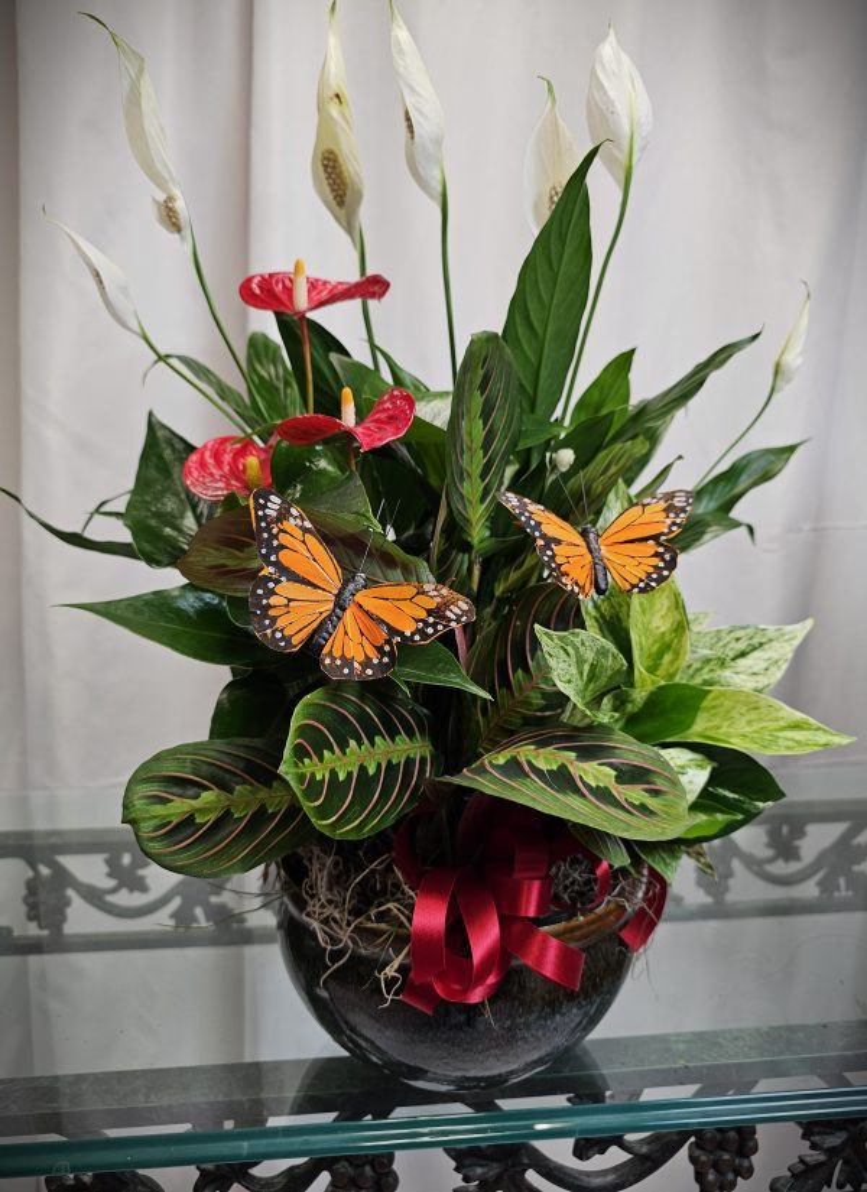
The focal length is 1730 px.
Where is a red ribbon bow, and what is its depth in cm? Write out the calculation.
Pixel: (499, 905)
Endpoints: (412, 939), (652, 870)
Size in pixels = sqrt((652 - 412)^2 + (939 - 870)^2) = 250 px
Physical size: about 14.5 cm
Distance from the camera = focal length * physical size / size in pixels = 1730 * 14.5 / 250 = 100.3 cm
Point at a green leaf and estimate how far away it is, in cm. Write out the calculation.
Pixel: (552, 298)
Endpoints: (532, 411), (590, 150)
Size in pixels = sqrt((590 - 532)^2 + (411 - 150)^2) = 267 px
Physical size: about 16.2 cm
Distance from the camera = focal length * physical size / size in pixels = 1730 * 16.2 / 267 = 105.0 cm
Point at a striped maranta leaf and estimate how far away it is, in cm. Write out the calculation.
Pixel: (585, 780)
Endpoints: (479, 760), (684, 801)
Size in pixels = sqrt((684 - 479)^2 + (801 - 760)^2) = 209 px
Physical size: about 11.2 cm
Distance from the camera = focal length * physical size / size in pixels = 1730 * 11.2 / 209 = 92.7 cm
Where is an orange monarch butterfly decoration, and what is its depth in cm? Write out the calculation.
Pixel: (337, 598)
Endpoints: (256, 546), (421, 642)
Size in pixels = sqrt((421 - 256)^2 + (642 - 546)^2) = 191 px
Physical size: about 9.8 cm
Distance from the camera = focal length * physical size / size in pixels = 1730 * 9.8 / 191 = 88.8 cm
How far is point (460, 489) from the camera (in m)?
0.97
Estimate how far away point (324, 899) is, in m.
1.03
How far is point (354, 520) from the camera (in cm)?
92.8
